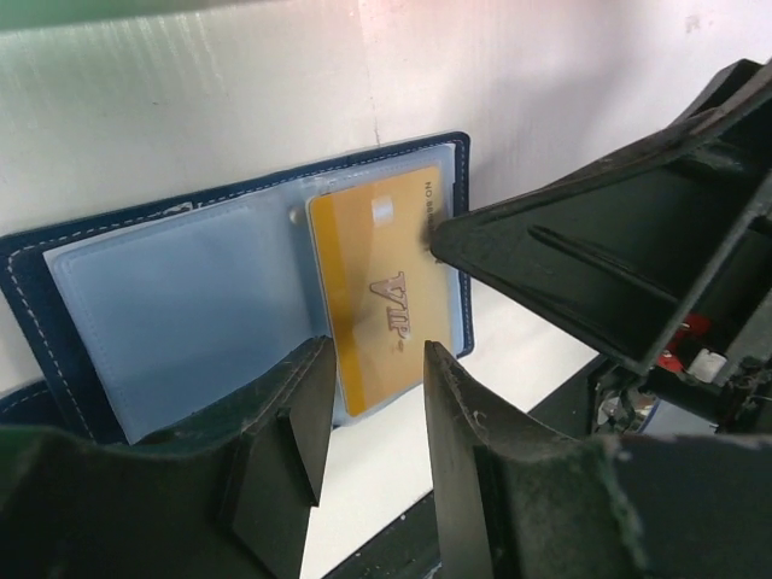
Operator: If the card holder at [129, 368] were knocked straight sideways toward the farther of the photo's left and right edges, which edge would it head for, left or right?
Robot: Right
Operator: Would the card holder at [129, 368] get closer to the centre if the camera's view shifted right?
Robot: No
